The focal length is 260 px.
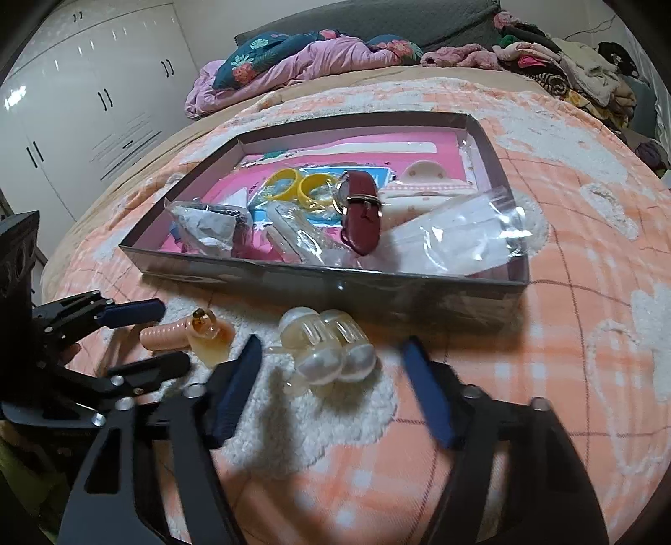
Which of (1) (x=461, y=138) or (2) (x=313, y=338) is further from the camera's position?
(1) (x=461, y=138)

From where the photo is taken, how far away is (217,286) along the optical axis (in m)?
0.158

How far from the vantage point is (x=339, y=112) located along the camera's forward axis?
38.9cm

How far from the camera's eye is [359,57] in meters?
0.996

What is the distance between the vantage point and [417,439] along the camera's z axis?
0.288ft

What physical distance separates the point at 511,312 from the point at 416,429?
0.064m

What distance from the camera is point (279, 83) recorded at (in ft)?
3.778

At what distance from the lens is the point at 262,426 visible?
0.349 feet

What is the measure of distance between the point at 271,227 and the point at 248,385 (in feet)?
0.315

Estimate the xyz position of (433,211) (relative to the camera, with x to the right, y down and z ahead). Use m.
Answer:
(0.051, -0.033, 0.123)

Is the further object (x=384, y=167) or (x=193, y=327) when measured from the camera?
(x=384, y=167)

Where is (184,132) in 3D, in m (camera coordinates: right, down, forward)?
(-0.782, -0.754, 1.033)

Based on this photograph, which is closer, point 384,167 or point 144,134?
point 384,167

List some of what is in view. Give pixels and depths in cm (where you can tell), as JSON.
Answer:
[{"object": "dark red watch", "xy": [360, 214], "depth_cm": 10.6}, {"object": "peach spiral hair tie", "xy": [165, 335]}, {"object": "pearl hair clip", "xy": [327, 348], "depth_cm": 9.2}, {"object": "pink floor", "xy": [495, 138], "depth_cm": 23.2}]

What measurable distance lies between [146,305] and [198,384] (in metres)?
0.127

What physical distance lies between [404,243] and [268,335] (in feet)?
0.290

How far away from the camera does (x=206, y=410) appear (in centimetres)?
6.7

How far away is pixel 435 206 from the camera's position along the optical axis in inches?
4.97
